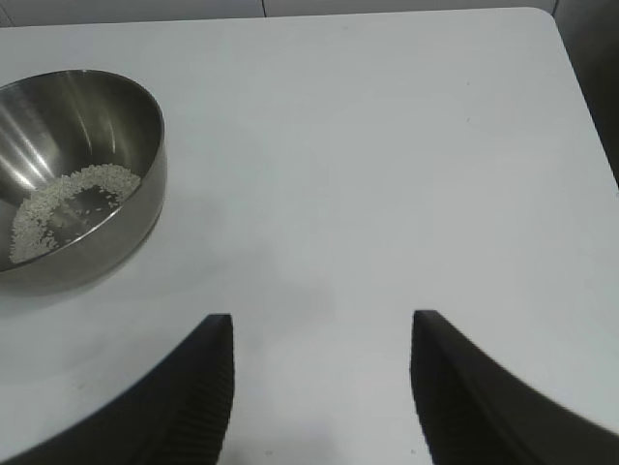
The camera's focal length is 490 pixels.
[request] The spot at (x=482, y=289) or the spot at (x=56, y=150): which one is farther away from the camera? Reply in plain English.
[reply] That would be the spot at (x=56, y=150).
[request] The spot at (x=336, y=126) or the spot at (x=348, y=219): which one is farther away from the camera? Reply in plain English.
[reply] That would be the spot at (x=336, y=126).
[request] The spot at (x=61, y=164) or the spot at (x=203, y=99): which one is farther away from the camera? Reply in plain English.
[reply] That would be the spot at (x=203, y=99).
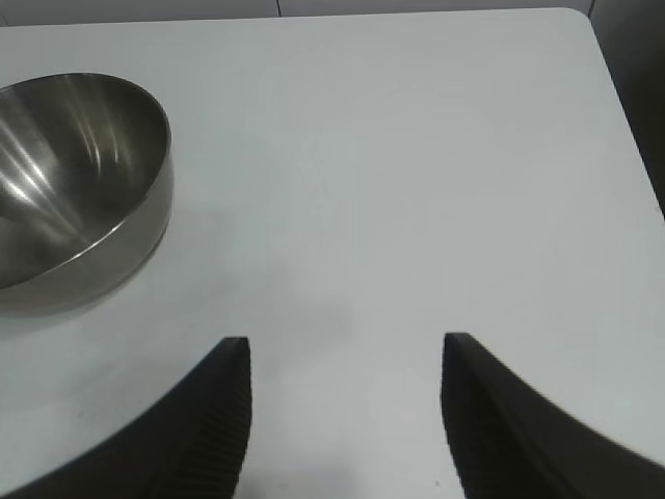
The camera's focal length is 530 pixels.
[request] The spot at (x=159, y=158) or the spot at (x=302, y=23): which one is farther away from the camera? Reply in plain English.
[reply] That would be the spot at (x=302, y=23).
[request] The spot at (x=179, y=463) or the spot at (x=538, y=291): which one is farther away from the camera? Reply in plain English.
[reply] That would be the spot at (x=538, y=291).
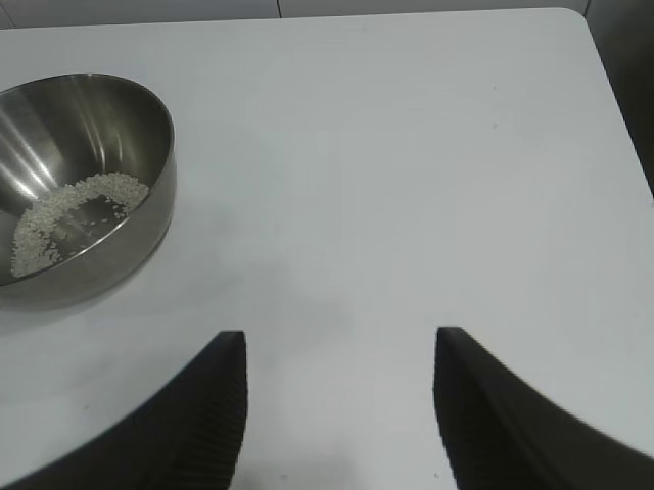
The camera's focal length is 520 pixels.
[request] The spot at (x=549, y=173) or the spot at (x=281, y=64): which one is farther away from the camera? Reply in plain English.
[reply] That would be the spot at (x=281, y=64).
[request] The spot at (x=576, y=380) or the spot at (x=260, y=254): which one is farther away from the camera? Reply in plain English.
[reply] That would be the spot at (x=260, y=254).
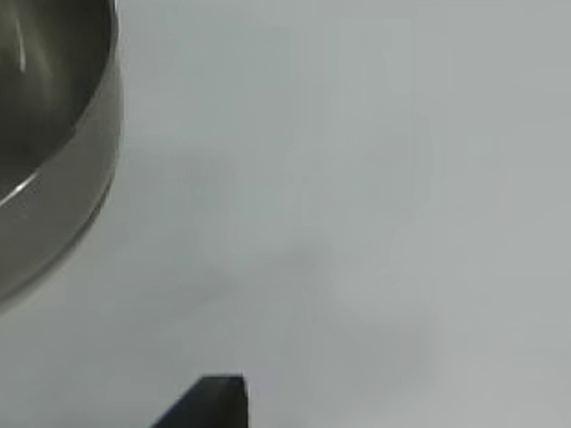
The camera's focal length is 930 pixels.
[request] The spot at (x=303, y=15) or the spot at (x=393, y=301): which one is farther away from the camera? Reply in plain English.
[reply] That would be the spot at (x=303, y=15).
